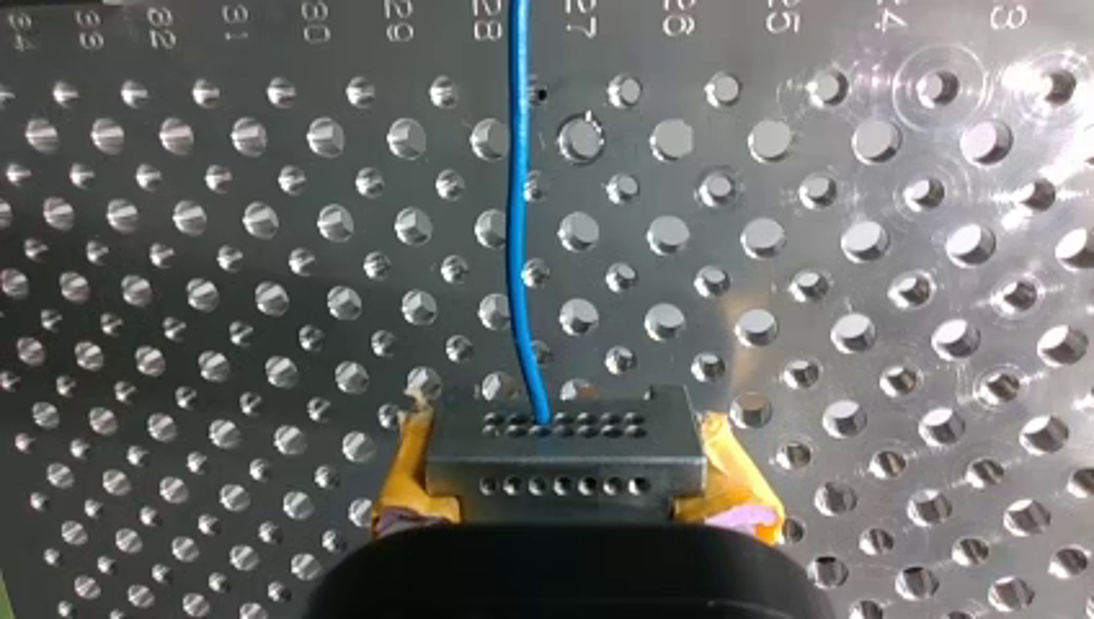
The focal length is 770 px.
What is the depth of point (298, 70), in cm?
17.8
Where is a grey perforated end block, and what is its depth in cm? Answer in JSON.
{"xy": [597, 468], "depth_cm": 11.1}
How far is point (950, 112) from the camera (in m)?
0.150
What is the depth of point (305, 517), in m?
0.219
